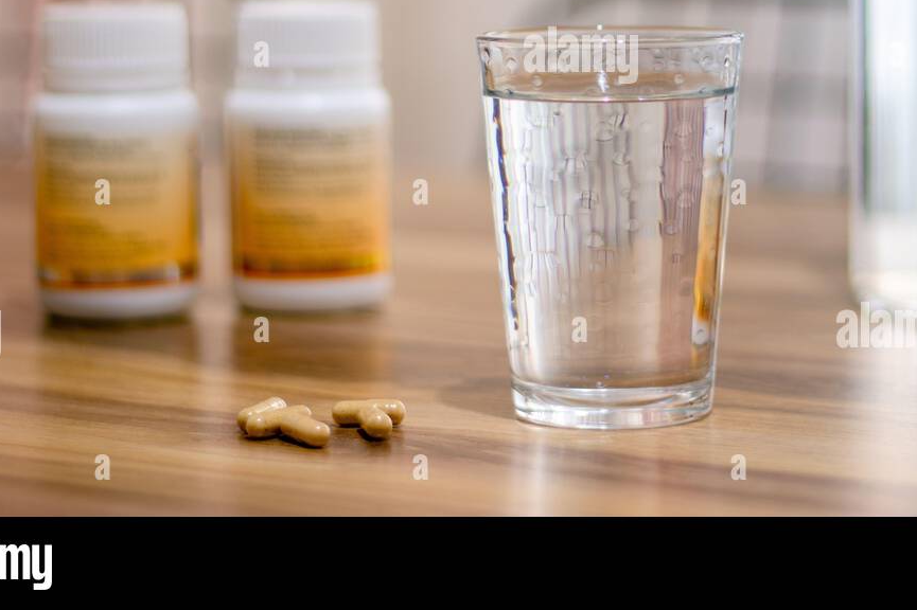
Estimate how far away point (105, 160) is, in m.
0.809
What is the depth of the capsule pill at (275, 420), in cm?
59.1
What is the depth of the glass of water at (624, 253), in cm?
60.2
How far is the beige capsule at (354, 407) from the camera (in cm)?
60.6
